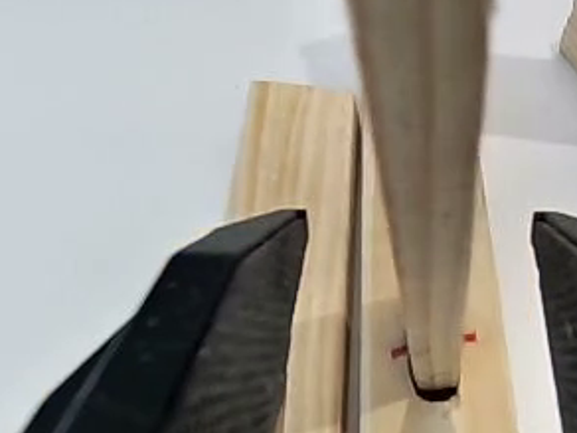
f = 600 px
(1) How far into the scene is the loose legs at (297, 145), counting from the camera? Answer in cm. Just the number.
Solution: 20.2
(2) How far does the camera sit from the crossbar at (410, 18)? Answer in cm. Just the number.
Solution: 5.2
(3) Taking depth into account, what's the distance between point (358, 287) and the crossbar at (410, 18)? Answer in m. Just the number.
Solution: 0.127
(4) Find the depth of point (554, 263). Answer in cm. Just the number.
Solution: 8.1
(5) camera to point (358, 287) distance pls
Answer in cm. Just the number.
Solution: 17.4
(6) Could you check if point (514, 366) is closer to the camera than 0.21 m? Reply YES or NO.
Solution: YES.
